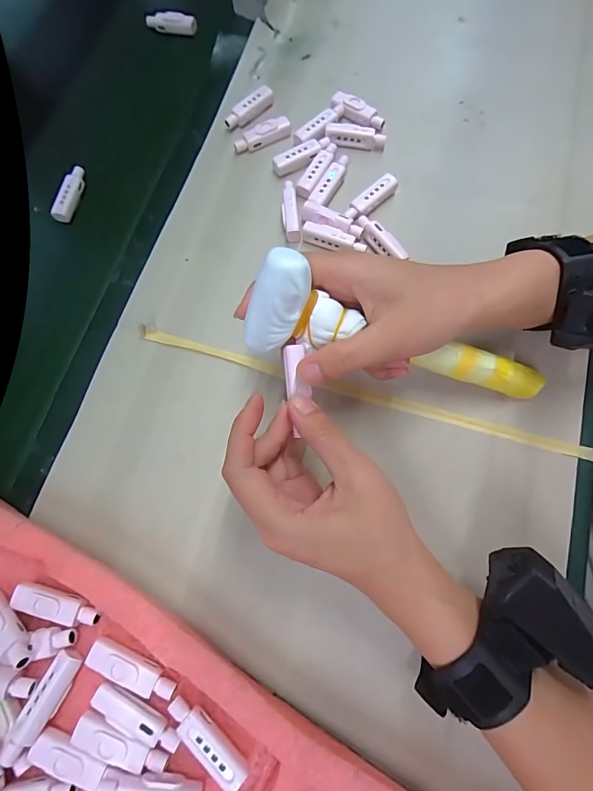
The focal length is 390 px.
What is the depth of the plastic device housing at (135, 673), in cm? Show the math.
Endpoints: (89, 650), (173, 693)
True span ≈ 5.7 cm
Span in the image = sqrt((173 - 89)^2 + (693 - 650)^2) = 94 px
Distance from the camera = focal length * true span / span in the image = 390 * 5.7 / 94 = 23.6 cm
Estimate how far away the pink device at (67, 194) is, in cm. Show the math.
Endpoints: (81, 166), (57, 222)
True span ≈ 5.8 cm
Span in the image = sqrt((81 - 57)^2 + (222 - 166)^2) = 61 px
Distance from the camera = focal length * true span / span in the image = 390 * 5.8 / 61 = 37.1 cm
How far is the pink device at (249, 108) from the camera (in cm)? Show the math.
Endpoints: (225, 126), (272, 91)
True span ≈ 5.8 cm
Span in the image = sqrt((272 - 225)^2 + (126 - 91)^2) = 59 px
Distance from the camera = focal length * true span / span in the image = 390 * 5.8 / 59 = 38.3 cm
